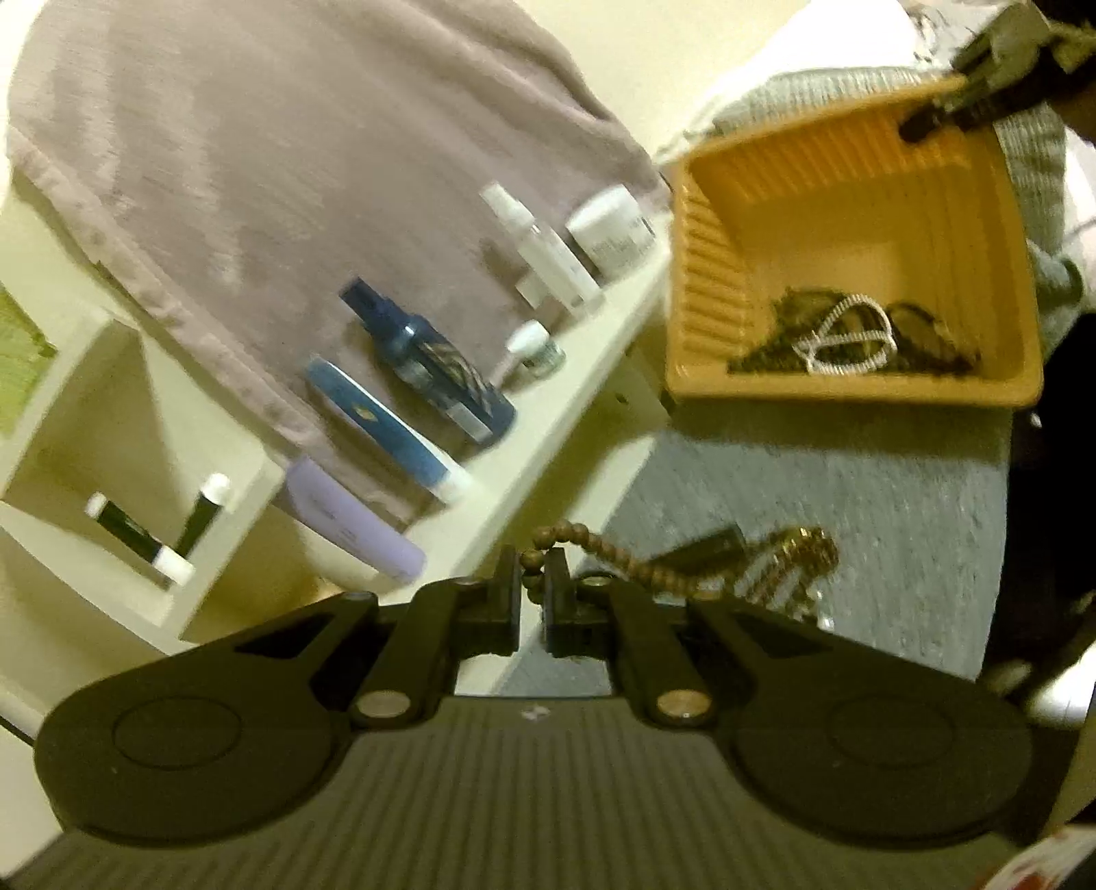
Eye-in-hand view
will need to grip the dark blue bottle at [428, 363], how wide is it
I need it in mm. Just about 39 millimetres.
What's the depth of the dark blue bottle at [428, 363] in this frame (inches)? It's 12.8 inches away.
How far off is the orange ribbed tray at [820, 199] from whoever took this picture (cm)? Approximately 33.2 centimetres.
